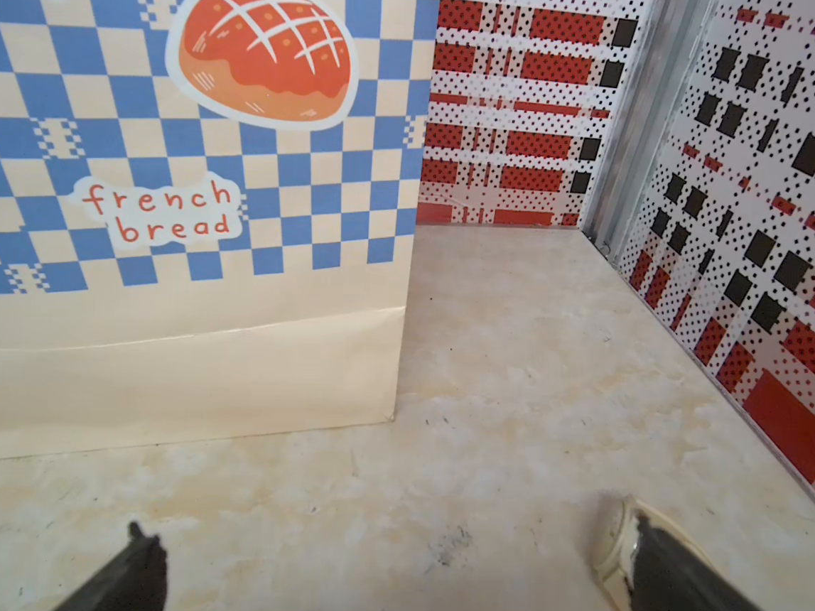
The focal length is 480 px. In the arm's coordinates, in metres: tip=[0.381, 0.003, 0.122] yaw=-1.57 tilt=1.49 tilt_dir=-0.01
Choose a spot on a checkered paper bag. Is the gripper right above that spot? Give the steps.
Checkered paper bag: pixel (69, 111)
Where the gripper would land: below the picture
Error right in the picture ≈ -0.103 m
Error up in the picture ≈ 0.098 m
Picture right, in the arm's axes = (cos(yaw), sin(yaw)) = (cos(-1.57), sin(-1.57)) = (0.001, -1.000)
Picture up, in the arm's axes = (-sin(yaw), cos(yaw)) = (1.000, 0.001)
Move = error right × picture right + error up × picture up = -0.103 × (0.001, -1.000) + 0.098 × (1.000, 0.001) = (0.098, 0.103) m
New position = tip + move = (0.381, 0.003) + (0.098, 0.103) = (0.479, 0.106) m
Length of the move = √(0.098² + 0.103²) = 0.142 m
Lined up (within 0.02 m)? 0.142 ≥ 0.02, so no
